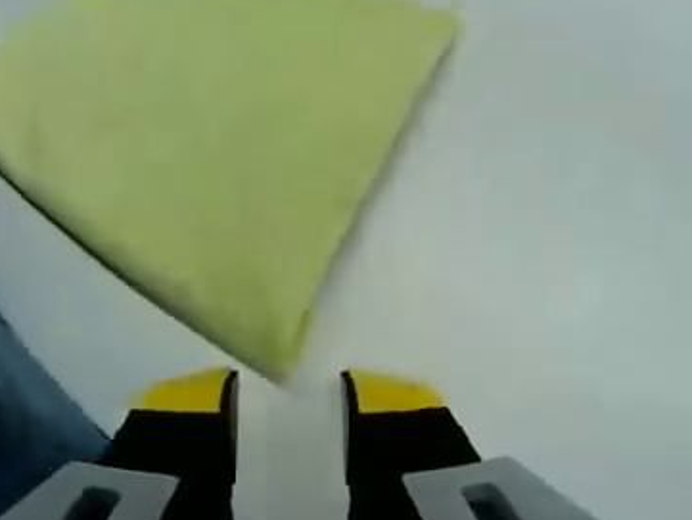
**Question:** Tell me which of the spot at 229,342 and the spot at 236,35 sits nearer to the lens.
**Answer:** The spot at 229,342 sits closer.

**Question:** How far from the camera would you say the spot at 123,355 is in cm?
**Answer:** Depth: 14.6 centimetres.

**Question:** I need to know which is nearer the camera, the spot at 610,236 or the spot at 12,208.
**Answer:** The spot at 610,236 is closer.

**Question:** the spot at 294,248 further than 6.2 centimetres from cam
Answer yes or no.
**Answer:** yes

